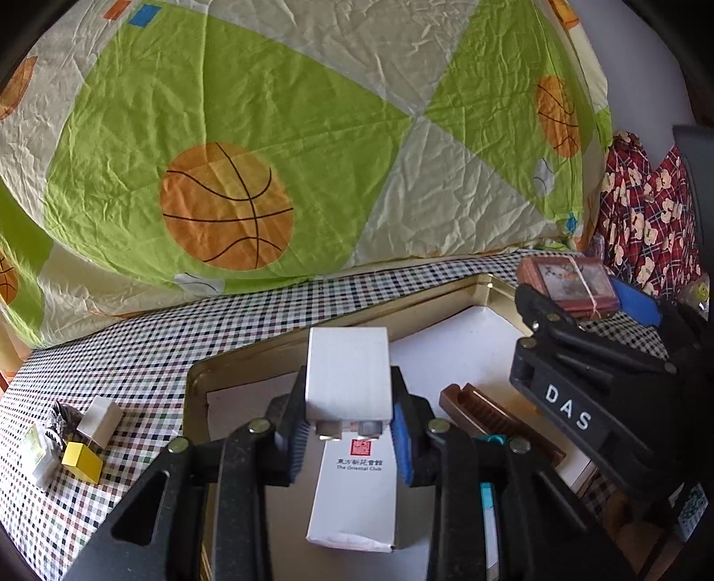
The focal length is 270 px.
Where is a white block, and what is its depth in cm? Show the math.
Pixel: (348, 386)
Edges: (306, 378), (390, 378)
Apparent size = 390 − 306 = 84 px
Physical size ≈ 3.1 cm
Depth = focal length × physical size / apparent size = 270 × 3.1 / 84 = 10.0 cm
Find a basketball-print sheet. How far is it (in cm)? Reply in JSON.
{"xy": [187, 150], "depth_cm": 22.6}
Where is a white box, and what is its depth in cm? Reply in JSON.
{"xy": [355, 495], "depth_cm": 11.2}
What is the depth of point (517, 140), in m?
0.30
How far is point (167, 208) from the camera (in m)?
0.25
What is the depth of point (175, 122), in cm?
20.5
